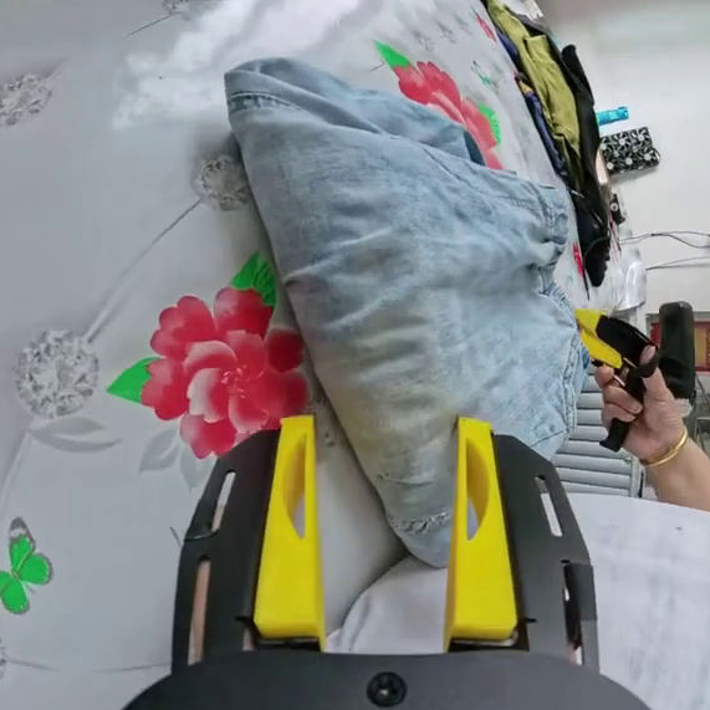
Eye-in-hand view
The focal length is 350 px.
(1) Guess how far the spot at pixel column 253, row 407 is from the lens. Use mm. A rough figure will do. Answer in JSON.
Solution: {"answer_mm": 162}
(2) Say the depth of the spot at pixel column 180, row 530. Use mm. A rough figure will do. Answer in JSON.
Solution: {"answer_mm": 128}
(3) Could you figure out which of the spot at pixel column 494, row 139 and the spot at pixel column 629, row 262 is farther away? Answer in JSON.
Solution: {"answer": "spot at pixel column 629, row 262"}
